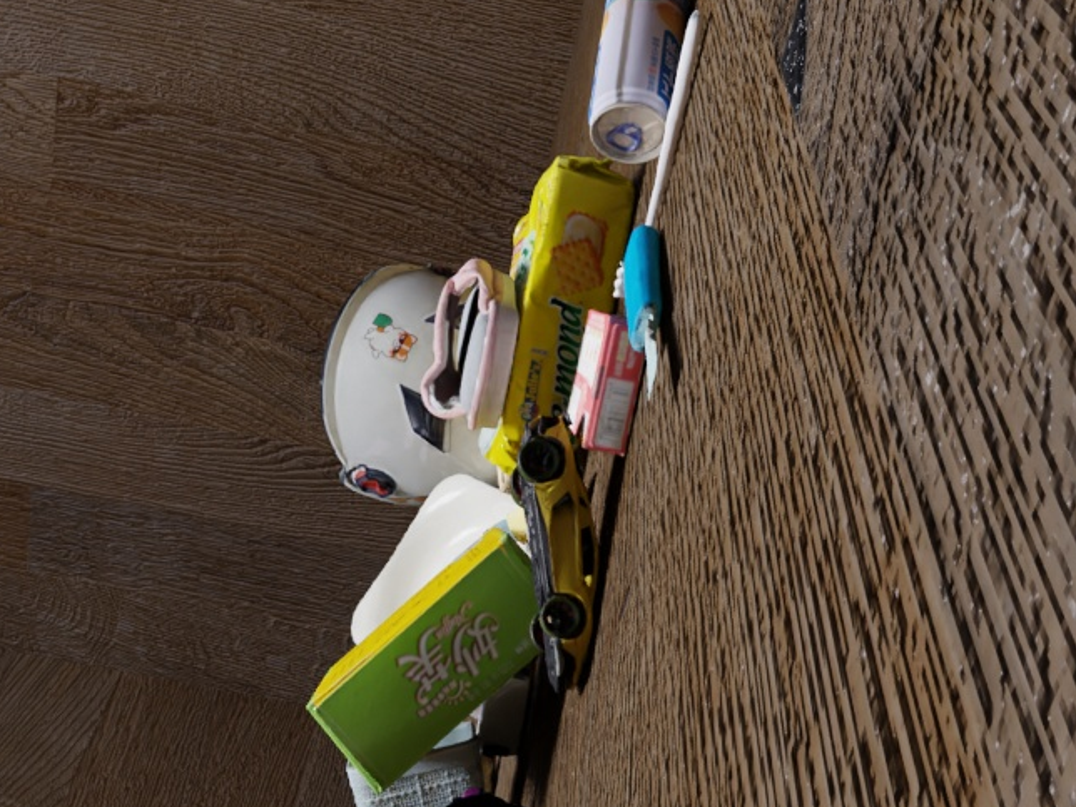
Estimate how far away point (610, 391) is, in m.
0.901
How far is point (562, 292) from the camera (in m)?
1.091
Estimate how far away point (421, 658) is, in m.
0.955
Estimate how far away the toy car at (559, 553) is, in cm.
85.4
